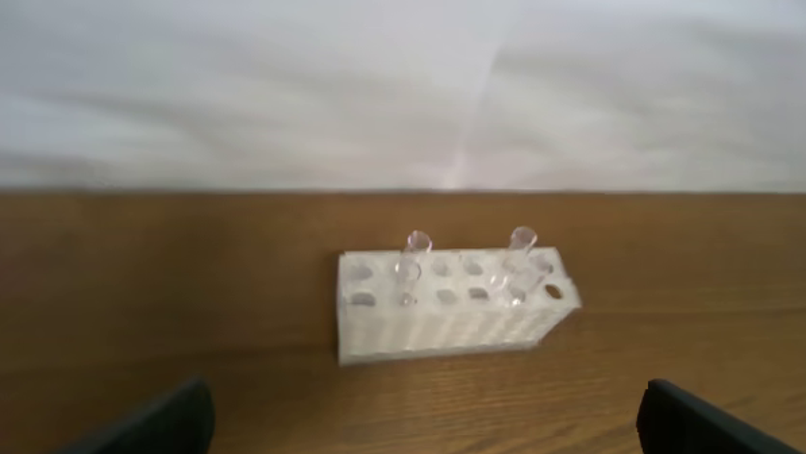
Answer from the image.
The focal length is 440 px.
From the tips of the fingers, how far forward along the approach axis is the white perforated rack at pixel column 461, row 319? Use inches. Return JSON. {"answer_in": 8.2}
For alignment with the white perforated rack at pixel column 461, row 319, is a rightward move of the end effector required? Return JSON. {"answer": true}
